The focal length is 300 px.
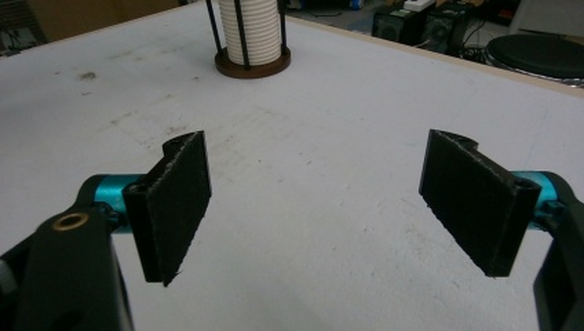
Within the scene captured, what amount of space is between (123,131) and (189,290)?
20.3 centimetres

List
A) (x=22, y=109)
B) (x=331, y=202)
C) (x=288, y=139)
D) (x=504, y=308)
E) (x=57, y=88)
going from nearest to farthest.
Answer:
(x=504, y=308) → (x=331, y=202) → (x=288, y=139) → (x=22, y=109) → (x=57, y=88)

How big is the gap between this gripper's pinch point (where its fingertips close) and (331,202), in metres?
0.124

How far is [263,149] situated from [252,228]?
0.088 m

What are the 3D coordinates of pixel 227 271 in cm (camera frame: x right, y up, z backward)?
(-4.1, -6.8, -19.3)

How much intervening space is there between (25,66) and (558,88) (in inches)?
28.24

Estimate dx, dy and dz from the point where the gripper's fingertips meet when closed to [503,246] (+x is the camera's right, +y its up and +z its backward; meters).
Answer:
(0.044, -0.014, 0.038)

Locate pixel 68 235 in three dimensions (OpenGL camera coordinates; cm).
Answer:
(-4.7, -1.5, -6.2)

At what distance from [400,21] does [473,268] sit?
154.2 centimetres

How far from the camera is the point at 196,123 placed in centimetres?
31.8

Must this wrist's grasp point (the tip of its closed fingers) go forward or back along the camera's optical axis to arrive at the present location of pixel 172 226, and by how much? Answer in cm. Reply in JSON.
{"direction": "back", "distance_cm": 3.2}

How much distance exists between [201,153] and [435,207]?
0.084 metres

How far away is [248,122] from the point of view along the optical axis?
1.035 feet

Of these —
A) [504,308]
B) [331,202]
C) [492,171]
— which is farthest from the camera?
[331,202]

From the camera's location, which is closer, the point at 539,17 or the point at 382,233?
the point at 382,233

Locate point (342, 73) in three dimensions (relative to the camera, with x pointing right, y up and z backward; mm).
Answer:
(66, 119, -391)

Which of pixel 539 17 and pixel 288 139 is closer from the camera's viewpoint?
pixel 288 139

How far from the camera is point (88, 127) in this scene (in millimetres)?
320

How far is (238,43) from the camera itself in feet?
1.228

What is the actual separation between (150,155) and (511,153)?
330 mm

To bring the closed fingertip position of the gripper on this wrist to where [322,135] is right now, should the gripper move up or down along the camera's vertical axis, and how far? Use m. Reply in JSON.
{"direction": "up", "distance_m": 0.035}

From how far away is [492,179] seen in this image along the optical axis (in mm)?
76

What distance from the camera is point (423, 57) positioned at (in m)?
0.418

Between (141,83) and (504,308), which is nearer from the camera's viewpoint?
(504,308)

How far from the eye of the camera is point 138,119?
0.328 metres

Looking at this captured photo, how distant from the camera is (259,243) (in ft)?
0.681

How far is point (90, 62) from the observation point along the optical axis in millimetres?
449
